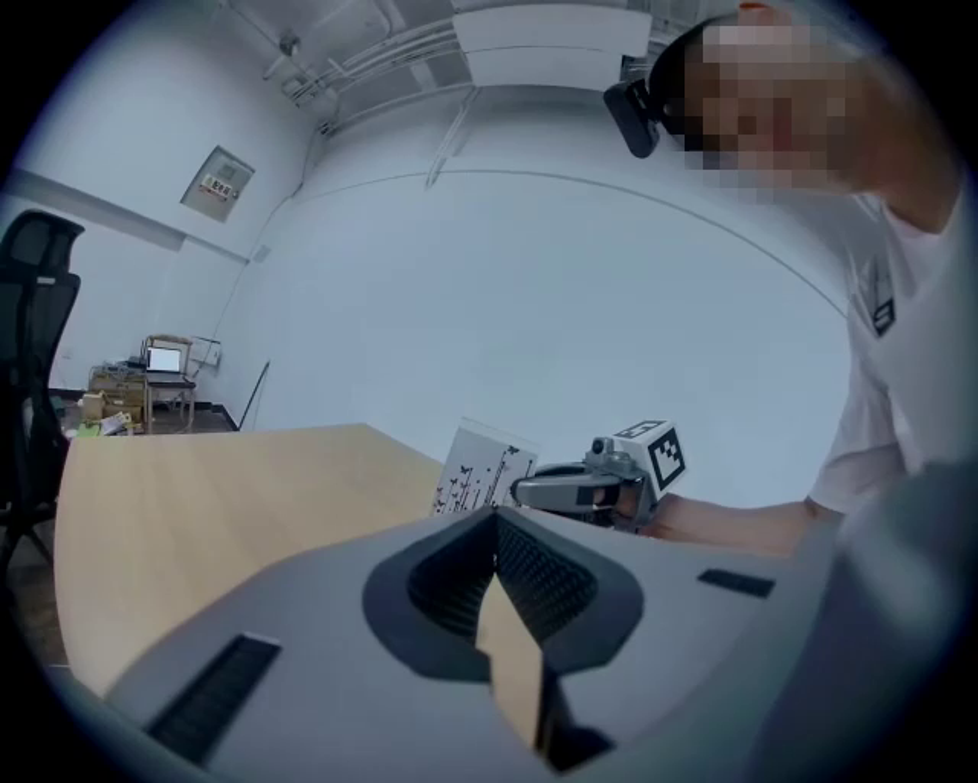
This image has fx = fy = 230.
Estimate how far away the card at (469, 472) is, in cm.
22.0
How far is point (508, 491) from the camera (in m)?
0.207
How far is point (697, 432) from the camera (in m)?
0.634
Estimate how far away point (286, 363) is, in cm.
107.2
